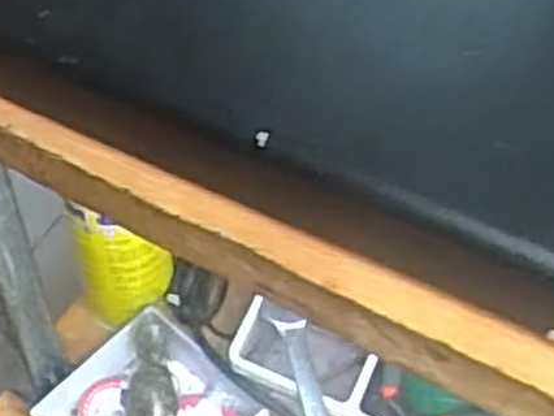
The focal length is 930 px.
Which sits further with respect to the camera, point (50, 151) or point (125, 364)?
point (125, 364)

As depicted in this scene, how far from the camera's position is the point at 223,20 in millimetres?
203

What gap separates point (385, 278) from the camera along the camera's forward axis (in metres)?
0.190

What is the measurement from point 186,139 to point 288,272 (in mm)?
35

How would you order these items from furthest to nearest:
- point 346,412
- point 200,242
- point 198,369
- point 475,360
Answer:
point 198,369 → point 346,412 → point 200,242 → point 475,360

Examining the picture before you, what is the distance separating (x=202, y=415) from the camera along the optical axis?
0.575m

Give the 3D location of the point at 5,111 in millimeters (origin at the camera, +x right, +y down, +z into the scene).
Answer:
(-64, -23, 215)

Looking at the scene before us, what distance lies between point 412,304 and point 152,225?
0.060 metres

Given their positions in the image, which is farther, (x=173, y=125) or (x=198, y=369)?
(x=198, y=369)

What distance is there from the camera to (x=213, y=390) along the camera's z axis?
579 mm

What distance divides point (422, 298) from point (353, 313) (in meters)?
0.014

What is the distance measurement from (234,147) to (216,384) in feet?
1.365

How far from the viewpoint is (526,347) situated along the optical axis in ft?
0.593

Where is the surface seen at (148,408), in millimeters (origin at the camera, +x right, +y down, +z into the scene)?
(-75, 118, 543)

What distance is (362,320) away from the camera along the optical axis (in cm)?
19.1

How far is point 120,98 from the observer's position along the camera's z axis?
196 millimetres

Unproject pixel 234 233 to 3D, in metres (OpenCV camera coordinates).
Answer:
(-0.009, 0.005, 0.195)

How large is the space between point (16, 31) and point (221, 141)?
2.14 inches

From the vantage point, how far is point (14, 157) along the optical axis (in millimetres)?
222

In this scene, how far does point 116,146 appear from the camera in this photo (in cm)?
20.8

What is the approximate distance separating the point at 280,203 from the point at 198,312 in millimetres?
436

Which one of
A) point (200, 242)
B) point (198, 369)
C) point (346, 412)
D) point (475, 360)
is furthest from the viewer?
point (198, 369)
